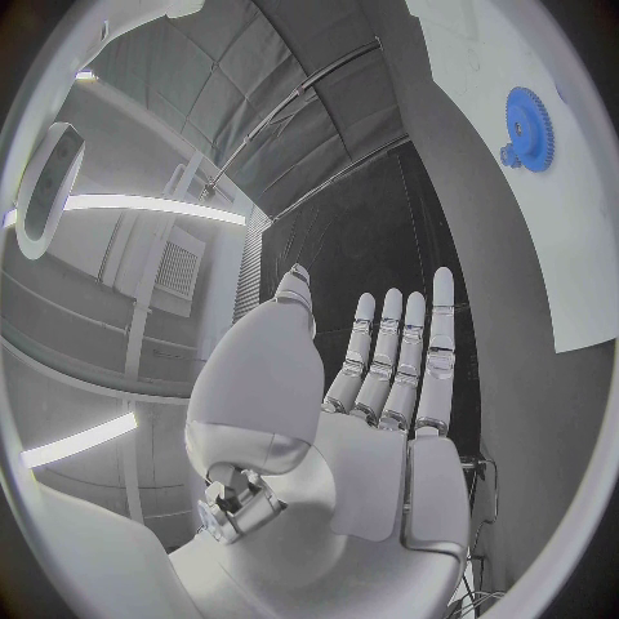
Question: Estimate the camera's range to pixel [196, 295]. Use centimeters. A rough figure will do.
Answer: around 210 cm

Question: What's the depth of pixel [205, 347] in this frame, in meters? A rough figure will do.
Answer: around 2.08 m

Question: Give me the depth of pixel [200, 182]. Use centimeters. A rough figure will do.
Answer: around 240 cm

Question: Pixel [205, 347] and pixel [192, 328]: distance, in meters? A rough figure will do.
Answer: around 0.27 m

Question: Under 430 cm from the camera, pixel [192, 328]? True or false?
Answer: true

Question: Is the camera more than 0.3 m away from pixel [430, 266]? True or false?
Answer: true

